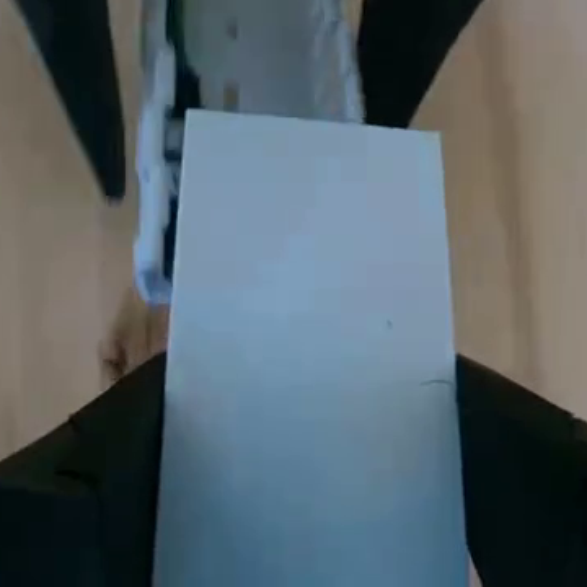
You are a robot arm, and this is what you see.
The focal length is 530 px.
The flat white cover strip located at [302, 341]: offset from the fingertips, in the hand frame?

0.3 centimeters to the left, 1.8 centimeters up, 1.6 centimeters back.

